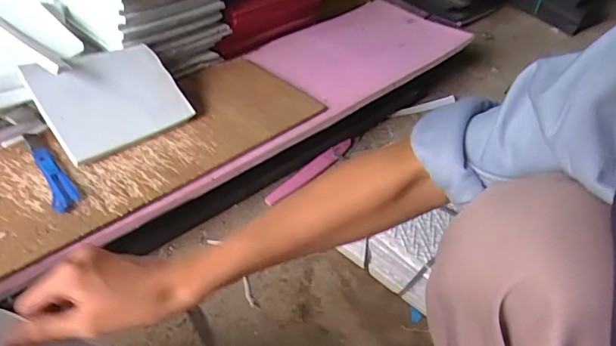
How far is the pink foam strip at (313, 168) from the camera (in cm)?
81.6
